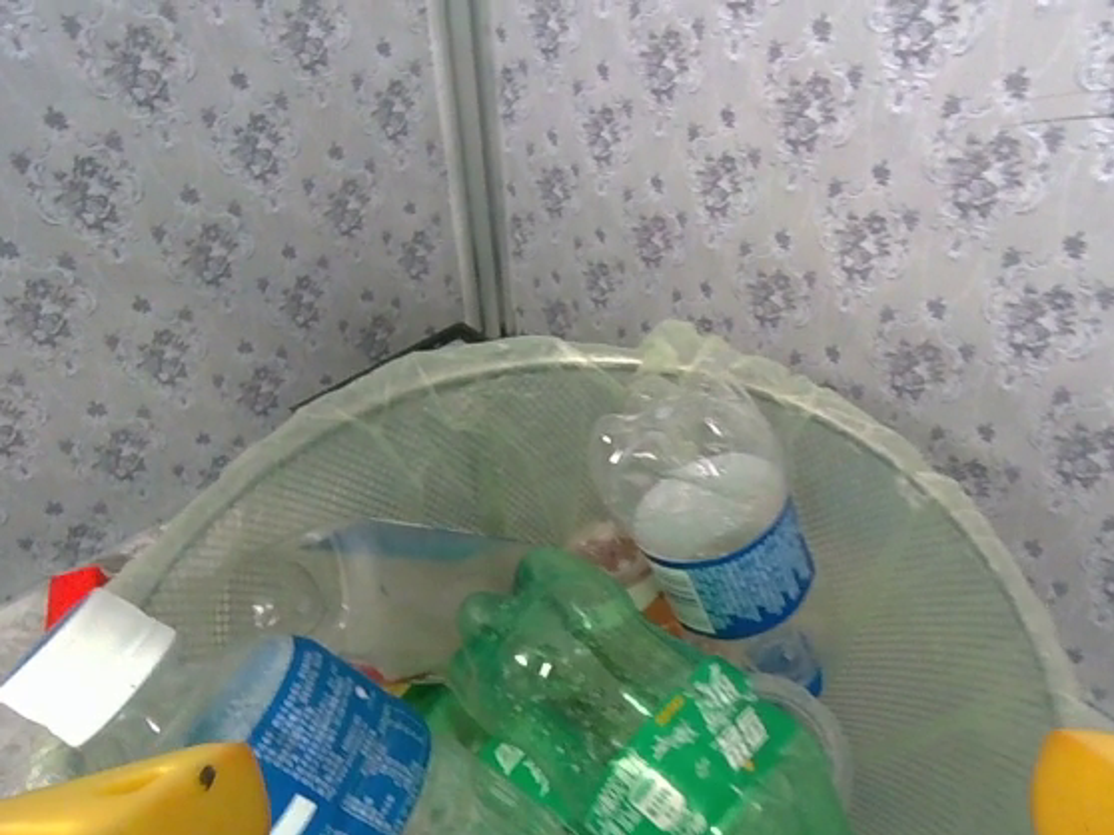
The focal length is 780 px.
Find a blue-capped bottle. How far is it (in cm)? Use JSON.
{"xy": [689, 460], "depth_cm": 24.7}
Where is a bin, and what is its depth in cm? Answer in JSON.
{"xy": [464, 438], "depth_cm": 30.0}
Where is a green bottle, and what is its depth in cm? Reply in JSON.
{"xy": [681, 774], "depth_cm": 19.9}
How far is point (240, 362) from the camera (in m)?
0.642
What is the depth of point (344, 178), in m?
0.626
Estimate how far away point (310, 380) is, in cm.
70.2
